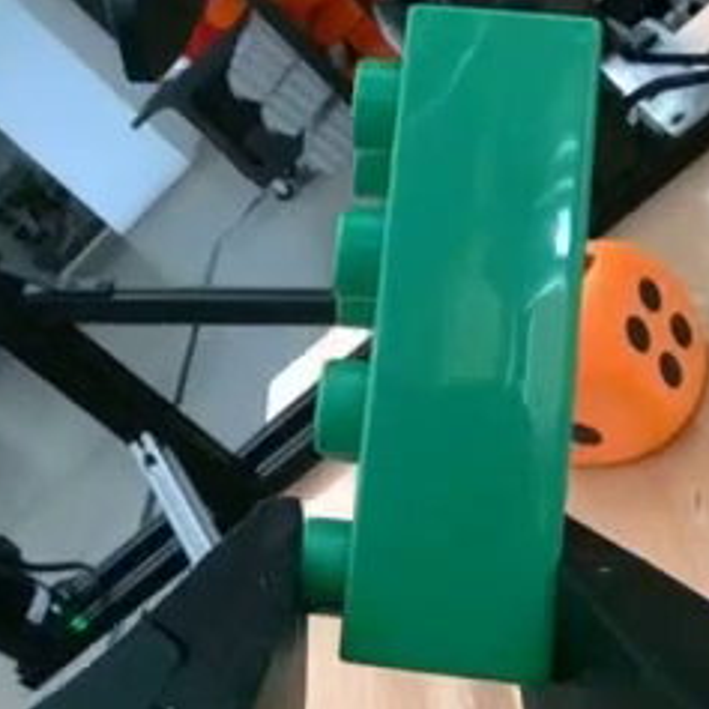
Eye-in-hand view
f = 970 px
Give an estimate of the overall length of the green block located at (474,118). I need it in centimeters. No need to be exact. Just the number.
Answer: 6
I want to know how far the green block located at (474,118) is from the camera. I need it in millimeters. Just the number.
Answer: 93
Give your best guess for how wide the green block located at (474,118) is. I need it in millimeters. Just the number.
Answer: 18
